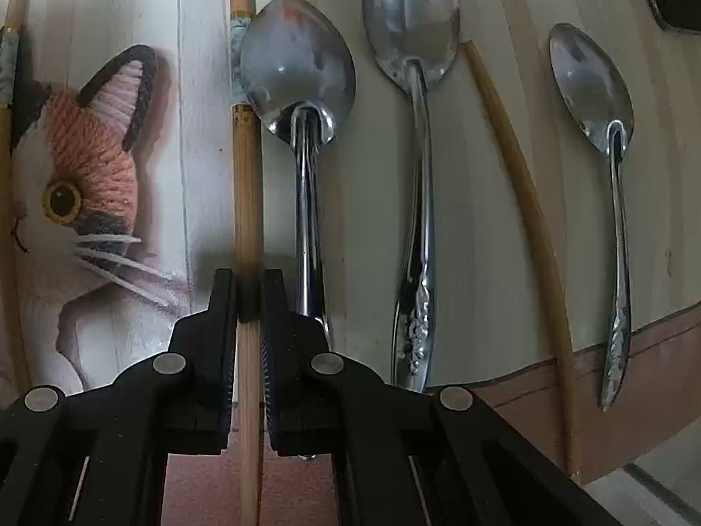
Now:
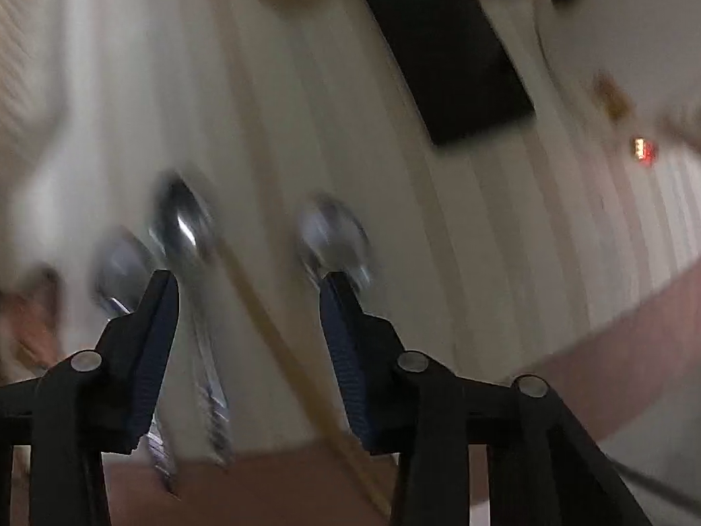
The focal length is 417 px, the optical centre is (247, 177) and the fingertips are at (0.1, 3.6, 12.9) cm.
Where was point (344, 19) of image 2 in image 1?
out of view
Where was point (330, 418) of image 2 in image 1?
[564, 330]
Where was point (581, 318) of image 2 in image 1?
out of view
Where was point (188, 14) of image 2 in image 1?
out of view
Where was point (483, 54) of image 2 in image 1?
out of view
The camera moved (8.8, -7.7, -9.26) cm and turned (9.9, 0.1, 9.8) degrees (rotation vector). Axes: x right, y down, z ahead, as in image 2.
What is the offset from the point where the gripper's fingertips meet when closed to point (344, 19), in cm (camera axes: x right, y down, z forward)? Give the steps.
Same point in image 1: out of view, so can't triangulate
Estimated depth ≈ 25.8 cm
Right of the camera ≈ 6.4 cm
Down from the camera ≈ -10.5 cm
Offset = (right, down, depth) - fingertips = (6.4, -10.5, 25.8) - (0.1, 3.6, 12.9) = (6.3, -14.1, 12.9) cm
Between the fingers? no
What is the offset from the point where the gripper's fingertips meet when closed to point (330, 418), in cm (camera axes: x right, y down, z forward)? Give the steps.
Same point in image 1: (564, 330)
Lens distortion: too large to triangulate
Estimated depth ≈ 20.5 cm
Right of the camera ≈ 4.7 cm
Down from the camera ≈ 13.8 cm
Offset = (right, down, depth) - fingertips = (4.7, 13.8, 20.5) - (0.1, 3.6, 12.9) = (4.6, 10.2, 7.6) cm
Between the fingers? no
